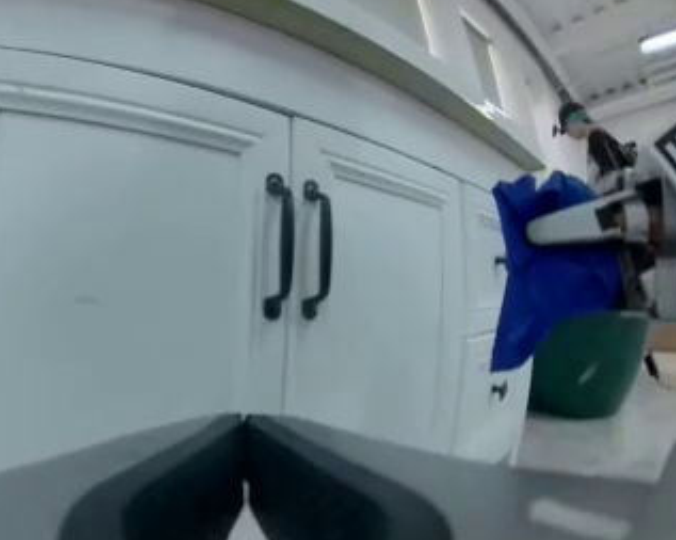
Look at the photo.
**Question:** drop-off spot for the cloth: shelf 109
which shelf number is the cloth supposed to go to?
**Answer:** the cloth is supposed to go to shelf 109.

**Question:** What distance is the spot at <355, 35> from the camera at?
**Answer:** About 0.301 meters

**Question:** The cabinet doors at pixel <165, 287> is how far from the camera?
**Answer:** About 0.202 meters

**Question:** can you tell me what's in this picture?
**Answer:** it's a close view of white cabinets with dark handles, with a gripper along the bottom edge and, off to the right, a blue cloth, a green bin and a person in the background.

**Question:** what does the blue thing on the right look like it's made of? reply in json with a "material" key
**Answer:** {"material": "fabric"}

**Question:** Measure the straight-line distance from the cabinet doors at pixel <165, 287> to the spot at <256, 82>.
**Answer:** About 0.200 meters

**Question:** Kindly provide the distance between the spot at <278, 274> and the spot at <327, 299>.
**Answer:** About 0.059 meters

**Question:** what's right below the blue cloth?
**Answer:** a green bin

